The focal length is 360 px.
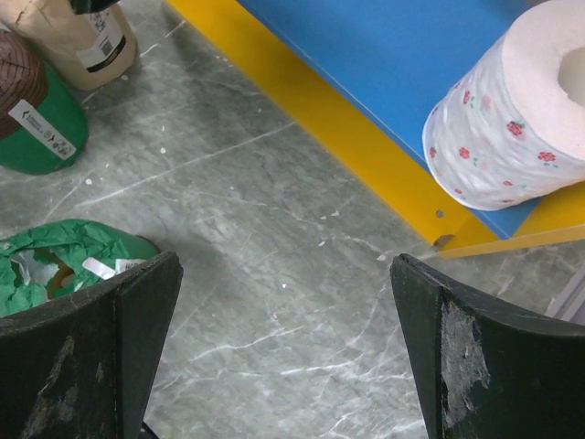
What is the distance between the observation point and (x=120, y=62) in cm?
43.9

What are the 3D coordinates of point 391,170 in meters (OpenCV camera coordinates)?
(0.117, -0.058, 0.454)

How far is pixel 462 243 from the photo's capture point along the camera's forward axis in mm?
397

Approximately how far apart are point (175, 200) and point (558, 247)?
488 mm

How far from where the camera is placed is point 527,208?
307 mm

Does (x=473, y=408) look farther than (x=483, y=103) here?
No

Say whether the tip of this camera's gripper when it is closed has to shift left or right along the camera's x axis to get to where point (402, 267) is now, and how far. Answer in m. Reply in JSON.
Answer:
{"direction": "right", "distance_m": 0.043}

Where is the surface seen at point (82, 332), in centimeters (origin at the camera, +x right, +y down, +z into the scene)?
(-4.8, 2.6, 7.9)

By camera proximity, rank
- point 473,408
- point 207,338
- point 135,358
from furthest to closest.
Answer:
point 207,338
point 135,358
point 473,408

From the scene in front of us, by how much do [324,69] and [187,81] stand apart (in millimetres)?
223

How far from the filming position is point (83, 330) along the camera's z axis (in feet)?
0.260

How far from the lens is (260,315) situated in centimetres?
41.6

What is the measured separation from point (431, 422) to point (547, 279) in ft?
1.435

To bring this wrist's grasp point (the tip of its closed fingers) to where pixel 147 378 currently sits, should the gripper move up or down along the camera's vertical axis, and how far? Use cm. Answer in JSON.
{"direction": "down", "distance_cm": 3.5}

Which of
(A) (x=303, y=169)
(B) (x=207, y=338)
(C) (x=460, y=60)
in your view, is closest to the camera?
(C) (x=460, y=60)

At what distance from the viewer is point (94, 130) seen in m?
0.442

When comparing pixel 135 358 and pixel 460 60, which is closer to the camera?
pixel 135 358

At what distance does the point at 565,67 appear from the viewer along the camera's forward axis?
21.3 cm

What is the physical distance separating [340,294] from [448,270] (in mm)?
139

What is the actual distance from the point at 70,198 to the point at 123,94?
14.5 cm

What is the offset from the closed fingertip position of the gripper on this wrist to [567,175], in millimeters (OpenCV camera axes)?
(165, -42, 66)

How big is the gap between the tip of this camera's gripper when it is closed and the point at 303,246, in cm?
28.6

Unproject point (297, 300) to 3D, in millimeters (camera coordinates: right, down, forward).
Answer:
(-2, 98, 423)

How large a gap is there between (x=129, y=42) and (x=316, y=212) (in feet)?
1.028

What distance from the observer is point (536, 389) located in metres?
0.065

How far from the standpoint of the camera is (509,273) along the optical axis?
44.8 cm

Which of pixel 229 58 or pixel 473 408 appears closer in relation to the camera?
pixel 473 408
